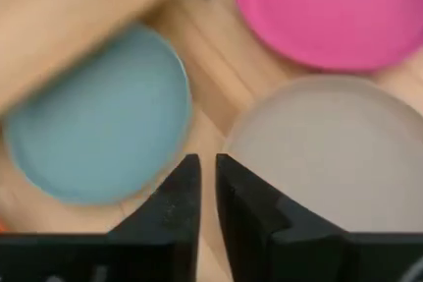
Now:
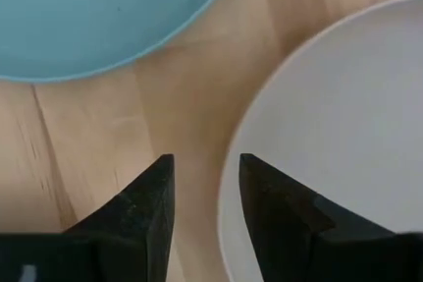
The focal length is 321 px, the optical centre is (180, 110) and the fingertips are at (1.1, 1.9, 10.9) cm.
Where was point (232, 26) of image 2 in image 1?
[199, 138]
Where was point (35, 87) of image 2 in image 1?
[121, 204]
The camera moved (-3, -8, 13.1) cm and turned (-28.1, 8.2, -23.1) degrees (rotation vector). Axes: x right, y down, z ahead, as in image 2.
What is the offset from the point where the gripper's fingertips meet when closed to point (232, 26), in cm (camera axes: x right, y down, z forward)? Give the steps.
In image 1: (199, 138)
Lens distortion: small
Corrected for the turn = (199, 138) rotated by (28.1, -8.2, 23.1) degrees = (173, -27)
Disparity in x = 173 - 232 = -59 px
Pixels from centre = 173 - 180 = -7 px
Depth = (focal length * move right - pixels from centre * move ahead) / disparity = (321 * (-3) - (-7) * 13.1) / (-59) = (-963 - (-91.7)) / (-59) = -871.3 / (-59) = 14.8 cm
Right of the camera = (x - centre x) * depth / focal length = (232 - 180) * 14.8 / 321 = 2.4 cm
Down from the camera = (y - centre y) * depth / focal length = (26 - 110) * 14.8 / 321 = -3.9 cm
From the fingertips = (right, down, depth) - fingertips = (2.4, -3.9, 14.8) - (1.1, 1.9, 10.9) = (1.3, -5.8, 3.9) cm
Between the fingers? no
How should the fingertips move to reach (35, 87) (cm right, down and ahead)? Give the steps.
In image 1: (121, 204)
Lens distortion: small
Corrected for the turn = (121, 204) rotated by (28.1, -8.2, 23.1) degrees = (71, 6)
Disparity in y = 6 - 87 = -81 px
Pixels from centre = 6 - 110 = -104 px
Depth = (focal length * move down - pixels from centre * move ahead) / disparity = (321 * (-8) - (-104) * 13.1) / (-81) = (-2568 - (-1362.4)) / (-81) = -1205.6 / (-81) = 14.9 cm
Right of the camera = (x - centre x) * depth / focal length = (35 - 180) * 14.9 / 321 = -6.7 cm
Down from the camera = (y - centre y) * depth / focal length = (87 - 110) * 14.9 / 321 = -1.1 cm
From the fingertips = (right, down, depth) - fingertips = (-6.7, -1.1, 14.9) - (1.1, 1.9, 10.9) = (-7.8, -3.0, 4.0) cm
Between the fingers? no
